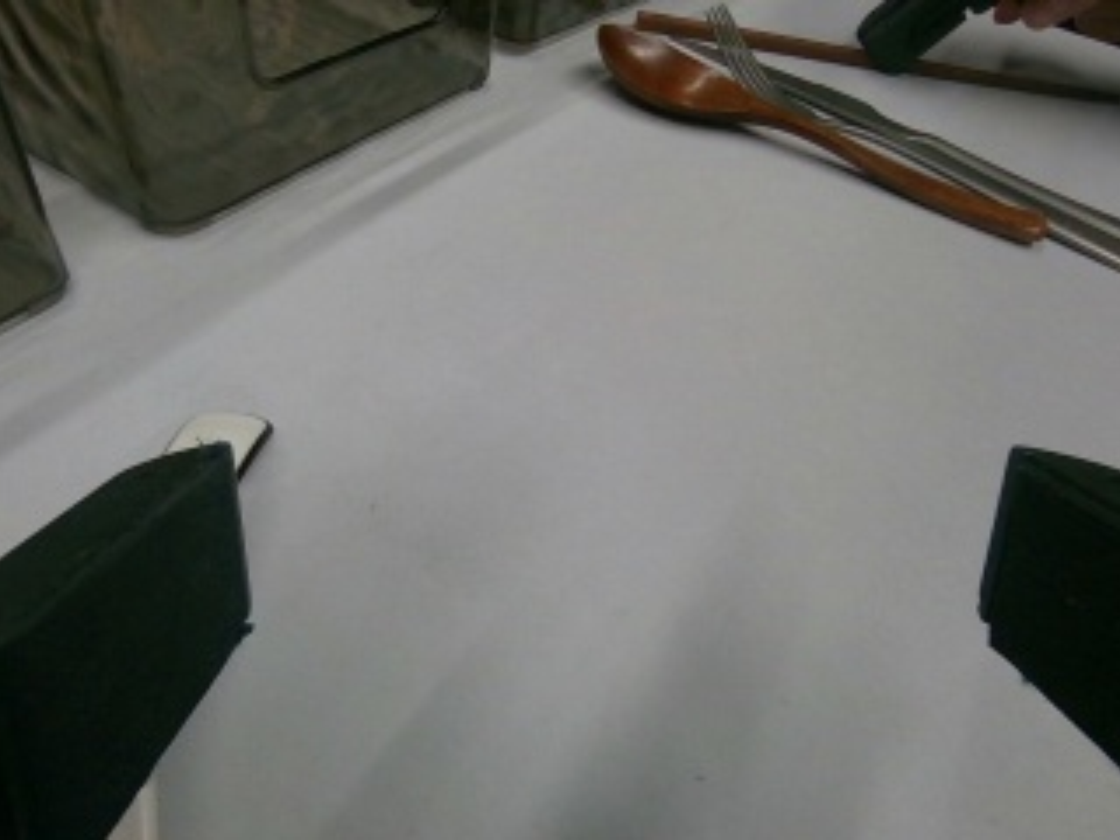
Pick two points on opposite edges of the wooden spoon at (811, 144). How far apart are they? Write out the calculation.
Real span: about 17.7 cm
Edges: (598, 46), (1027, 244)
Span in pixels = sqrt((1027 - 598)^2 + (244 - 46)^2) = 472 px
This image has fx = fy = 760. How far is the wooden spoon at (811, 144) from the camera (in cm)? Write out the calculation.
Distance from the camera = focal length * real span / span in pixels = 760 * 17.7 / 472 = 28.5 cm
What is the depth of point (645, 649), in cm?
14.9
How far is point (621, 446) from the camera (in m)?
0.182
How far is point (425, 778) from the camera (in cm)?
12.7
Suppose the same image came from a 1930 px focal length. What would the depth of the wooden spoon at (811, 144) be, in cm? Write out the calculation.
Distance from the camera = focal length * real span / span in pixels = 1930 * 17.7 / 472 = 72.4 cm
